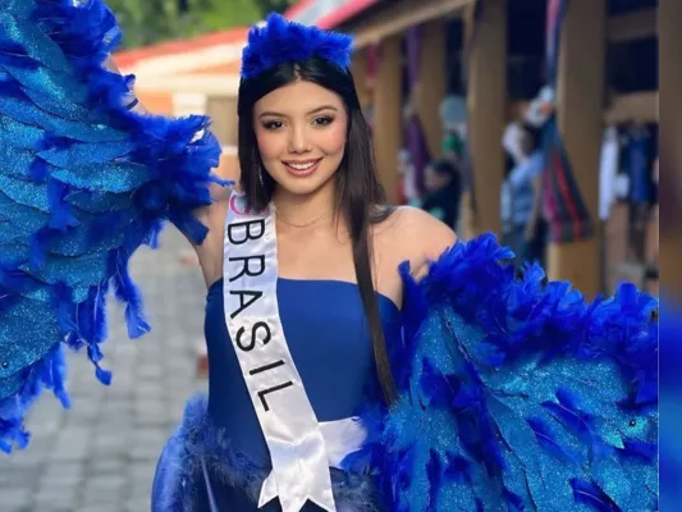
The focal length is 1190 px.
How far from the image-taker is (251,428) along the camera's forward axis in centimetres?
206

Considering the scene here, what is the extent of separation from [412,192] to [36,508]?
225 inches

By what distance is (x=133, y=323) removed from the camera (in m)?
2.26

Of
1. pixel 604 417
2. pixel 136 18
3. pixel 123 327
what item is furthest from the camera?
pixel 136 18

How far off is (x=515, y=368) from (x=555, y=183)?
3665mm

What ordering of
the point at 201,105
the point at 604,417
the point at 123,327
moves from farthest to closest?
1. the point at 201,105
2. the point at 123,327
3. the point at 604,417

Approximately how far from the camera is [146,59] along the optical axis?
55.2 feet

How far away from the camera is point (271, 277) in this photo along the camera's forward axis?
2054mm

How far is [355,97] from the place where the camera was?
2090mm

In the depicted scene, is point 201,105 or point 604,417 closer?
point 604,417

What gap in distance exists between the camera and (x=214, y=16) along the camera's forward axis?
2530 cm

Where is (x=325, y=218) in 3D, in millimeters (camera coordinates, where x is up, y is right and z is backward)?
(67, -27, -2110)

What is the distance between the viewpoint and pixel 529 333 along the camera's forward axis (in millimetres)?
2002

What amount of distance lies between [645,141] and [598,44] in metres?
0.79

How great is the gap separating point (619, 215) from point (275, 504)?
516 centimetres

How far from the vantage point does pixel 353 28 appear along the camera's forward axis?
1079 cm

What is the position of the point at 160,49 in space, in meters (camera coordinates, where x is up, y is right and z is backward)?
(3.03, -2.64, -17.35)

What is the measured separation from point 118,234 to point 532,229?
467 centimetres

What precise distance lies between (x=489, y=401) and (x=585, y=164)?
372 cm

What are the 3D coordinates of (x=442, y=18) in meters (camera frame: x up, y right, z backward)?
(1.79, 0.76, -9.00)

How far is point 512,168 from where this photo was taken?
26.4 feet

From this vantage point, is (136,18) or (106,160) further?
(136,18)

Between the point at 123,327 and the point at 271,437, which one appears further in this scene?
the point at 123,327
